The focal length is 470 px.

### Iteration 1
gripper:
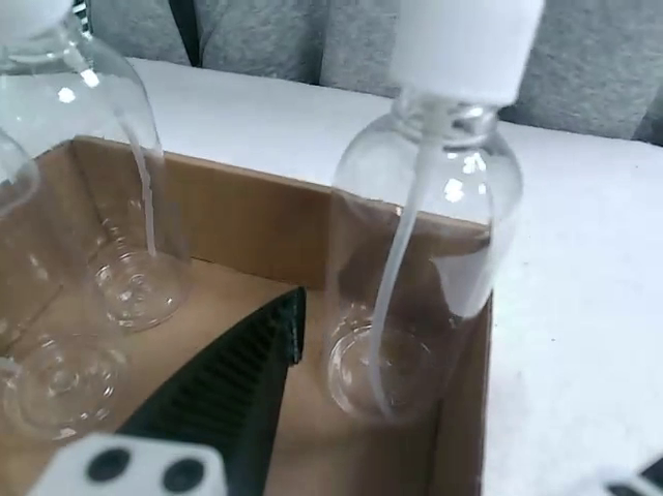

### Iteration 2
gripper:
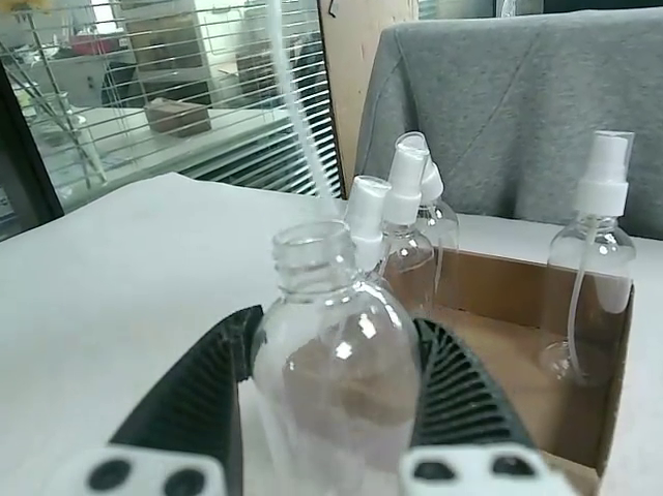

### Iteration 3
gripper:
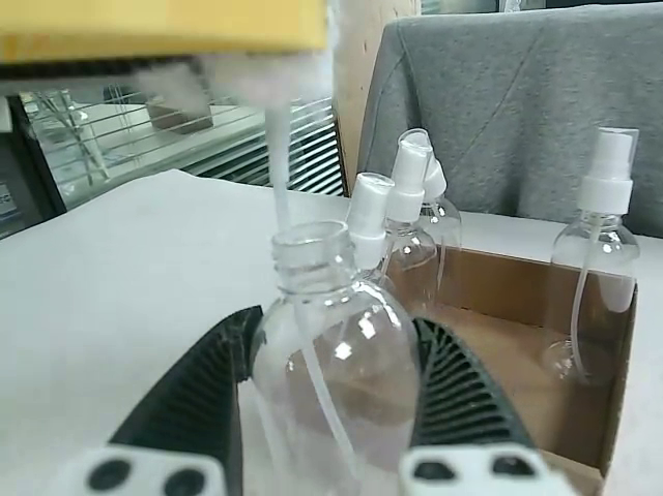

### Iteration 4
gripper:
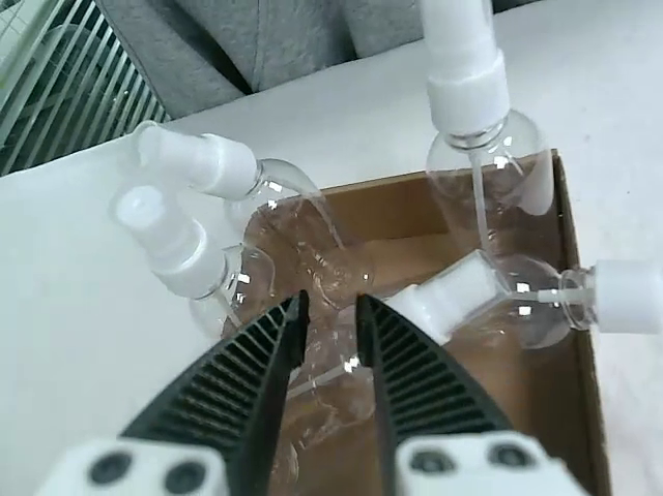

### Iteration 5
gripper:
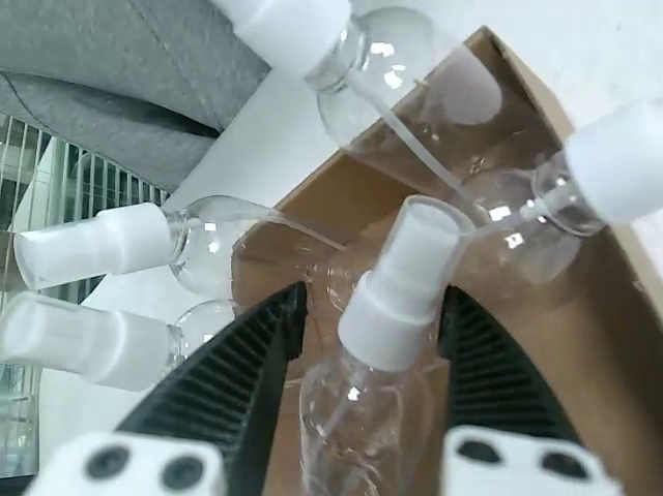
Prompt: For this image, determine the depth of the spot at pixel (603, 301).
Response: approximately 6.5 inches

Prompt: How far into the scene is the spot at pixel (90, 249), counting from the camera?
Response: approximately 6.3 inches

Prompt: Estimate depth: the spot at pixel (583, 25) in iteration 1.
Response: approximately 10.9 inches

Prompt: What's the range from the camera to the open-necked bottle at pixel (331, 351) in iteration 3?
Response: approximately 4.5 inches

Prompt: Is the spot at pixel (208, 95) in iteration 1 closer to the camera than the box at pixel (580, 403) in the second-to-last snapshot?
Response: no

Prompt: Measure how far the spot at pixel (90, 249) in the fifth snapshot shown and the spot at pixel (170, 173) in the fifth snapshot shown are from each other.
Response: approximately 12.2 inches

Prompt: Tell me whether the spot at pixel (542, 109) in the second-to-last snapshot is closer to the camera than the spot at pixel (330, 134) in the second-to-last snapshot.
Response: yes

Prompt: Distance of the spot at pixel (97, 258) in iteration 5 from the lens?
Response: approximately 6.4 inches

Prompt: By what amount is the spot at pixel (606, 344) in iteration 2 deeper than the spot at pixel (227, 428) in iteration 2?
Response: approximately 7.3 inches

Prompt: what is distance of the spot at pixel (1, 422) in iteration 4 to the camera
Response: approximately 13.4 inches

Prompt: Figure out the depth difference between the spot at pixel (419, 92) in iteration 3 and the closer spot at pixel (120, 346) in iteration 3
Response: approximately 6.3 inches

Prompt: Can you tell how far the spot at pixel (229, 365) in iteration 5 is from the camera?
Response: approximately 4.1 inches

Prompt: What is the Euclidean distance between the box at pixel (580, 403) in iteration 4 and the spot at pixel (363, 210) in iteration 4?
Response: approximately 5.5 inches

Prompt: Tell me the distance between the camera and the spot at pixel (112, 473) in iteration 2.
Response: approximately 2.8 inches

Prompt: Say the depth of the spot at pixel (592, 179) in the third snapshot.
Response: approximately 9.6 inches

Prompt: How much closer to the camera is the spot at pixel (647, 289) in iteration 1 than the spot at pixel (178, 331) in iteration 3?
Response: 6.4 inches

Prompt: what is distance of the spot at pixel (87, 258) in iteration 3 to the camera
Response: approximately 20.1 inches

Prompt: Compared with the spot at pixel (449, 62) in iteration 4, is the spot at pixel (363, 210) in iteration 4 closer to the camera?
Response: no

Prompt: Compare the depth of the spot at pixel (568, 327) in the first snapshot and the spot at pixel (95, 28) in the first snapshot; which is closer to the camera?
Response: the spot at pixel (568, 327) in the first snapshot

